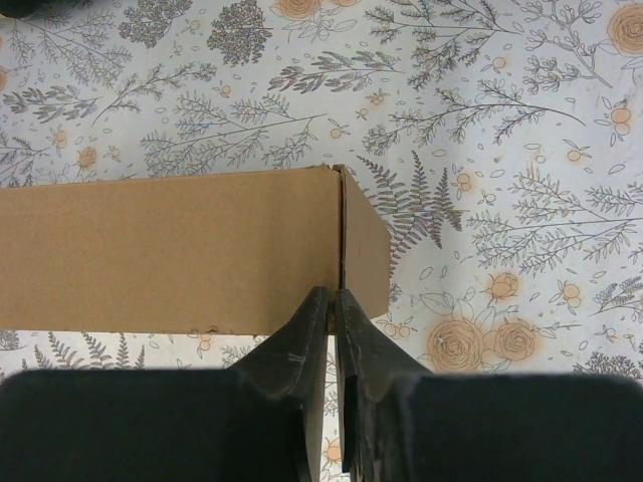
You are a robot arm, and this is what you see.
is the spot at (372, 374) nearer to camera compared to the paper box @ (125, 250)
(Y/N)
Y

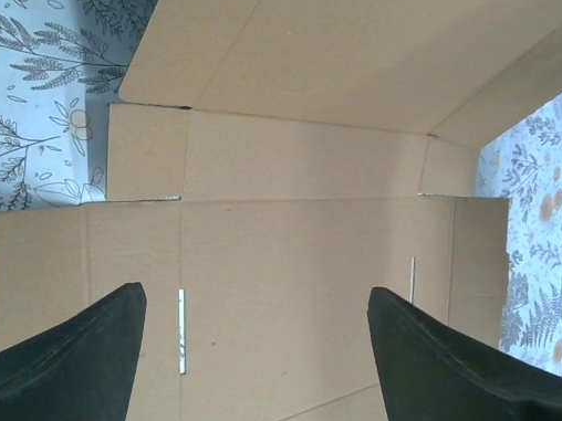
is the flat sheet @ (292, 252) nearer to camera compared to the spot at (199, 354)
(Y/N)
N

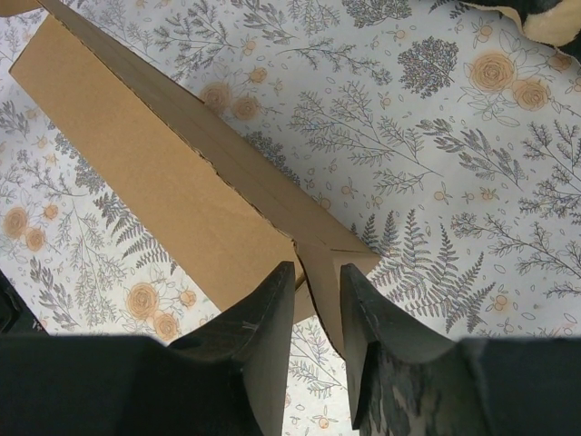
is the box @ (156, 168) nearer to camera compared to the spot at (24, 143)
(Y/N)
Y

